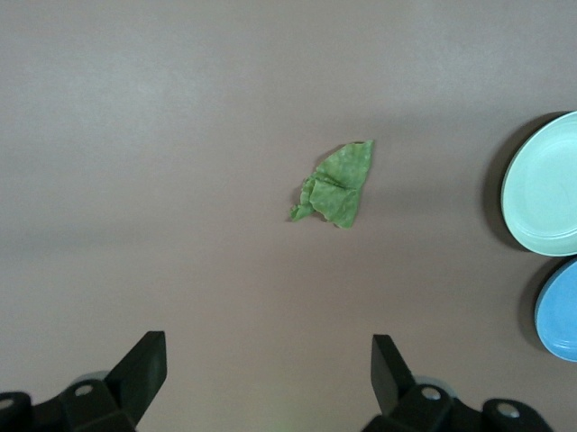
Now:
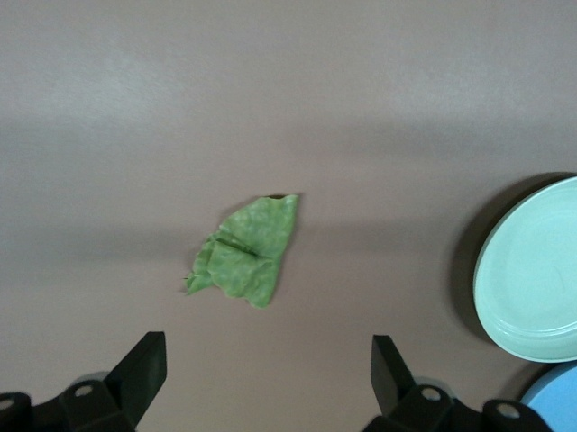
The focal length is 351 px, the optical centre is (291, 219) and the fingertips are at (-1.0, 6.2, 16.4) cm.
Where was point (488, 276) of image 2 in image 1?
[511, 195]
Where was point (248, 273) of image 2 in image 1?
[341, 200]
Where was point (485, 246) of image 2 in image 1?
[508, 171]
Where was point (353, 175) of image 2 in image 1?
[411, 124]
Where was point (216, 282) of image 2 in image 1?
[317, 208]
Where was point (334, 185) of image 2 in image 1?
[398, 132]
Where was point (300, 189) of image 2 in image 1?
[374, 137]
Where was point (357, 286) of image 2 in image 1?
[416, 209]
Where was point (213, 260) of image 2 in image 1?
[314, 193]
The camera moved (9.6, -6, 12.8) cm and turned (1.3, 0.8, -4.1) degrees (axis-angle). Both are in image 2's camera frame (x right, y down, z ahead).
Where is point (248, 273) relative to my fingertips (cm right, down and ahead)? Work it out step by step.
Match in image 1: (341, 200)
Lens distortion: small
Corrected for the turn = (341, 200) rotated by (-1.3, -0.8, 4.1) degrees = (337, 211)
Shift in x = 337 - 248 = 89 px
Pixels from centre = 337 - 291 = 46 px
Depth = (focal length * move right - pixels from centre * move ahead) / shift = (351 * 9.6 - 46 * 12.8) / 89 = (3369.6 - 588.8) / 89 = 2780.8 / 89 = 31.2 cm
Right of the camera = (x - centre x) * depth / focal length = (248 - 291) * 31.2 / 351 = -3.8 cm
Down from the camera = (y - centre y) * depth / focal length = (273 - 219) * 31.2 / 351 = 4.8 cm
From the fingertips = (right, down, depth) - fingertips = (-3.8, 4.8, 31.2) - (-1.0, 6.2, 16.4) = (-2.8, -1.4, 14.8) cm
Is that point where the fingertips would close? no
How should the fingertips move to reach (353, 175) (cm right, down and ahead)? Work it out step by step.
Match in image 1: (411, 124)
Lens distortion: small
Corrected for the turn = (411, 124) rotated by (-1.3, -0.8, 4.1) degrees = (411, 141)
Shift in x = 411 - 353 = 58 px
Pixels from centre = 411 - 291 = 120 px
Depth = (focal length * move right - pixels from centre * move ahead) / shift = (351 * 9.6 - 120 * 12.8) / 58 = (3369.6 - 1536) / 58 = 1833.6 / 58 = 31.6 cm
Right of the camera = (x - centre x) * depth / focal length = (353 - 291) * 31.6 / 351 = 5.6 cm
Down from the camera = (y - centre y) * depth / focal length = (175 - 219) * 31.6 / 351 = -4.0 cm
From the fingertips = (right, down, depth) - fingertips = (5.6, -4.0, 31.6) - (-1.0, 6.2, 16.4) = (6.6, -10.2, 15.2) cm
Is that point where the fingertips would close? no
